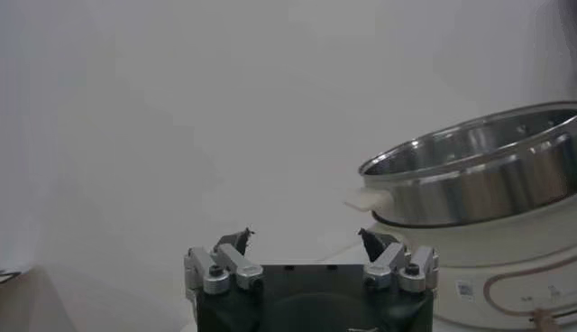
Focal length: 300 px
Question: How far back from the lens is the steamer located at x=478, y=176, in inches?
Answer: About 11.6 inches

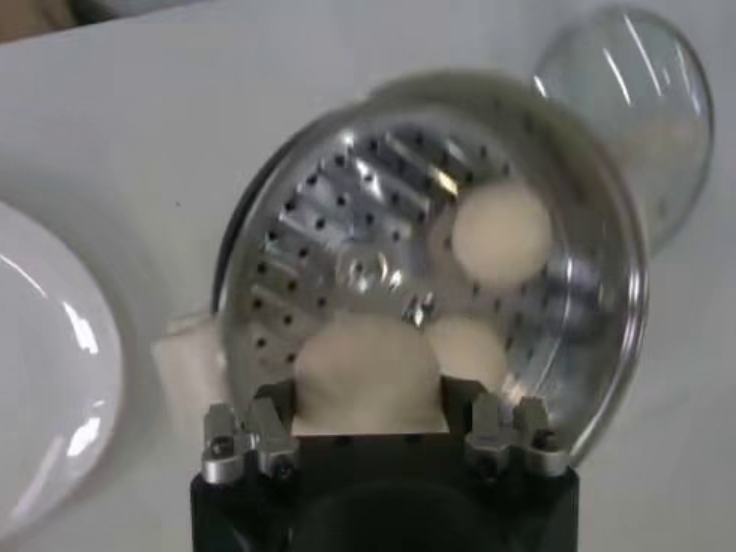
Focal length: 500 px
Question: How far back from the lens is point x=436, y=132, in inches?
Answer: About 14.0 inches

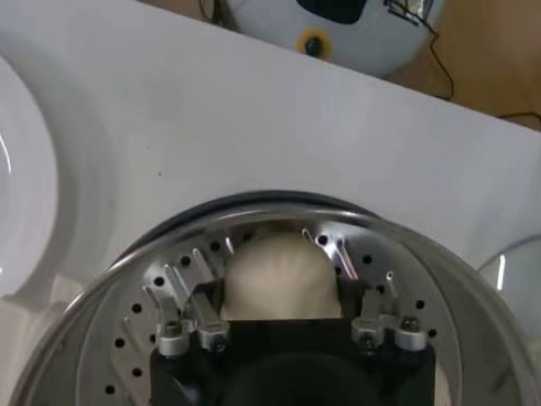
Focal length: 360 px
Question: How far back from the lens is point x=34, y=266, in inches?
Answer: About 14.1 inches

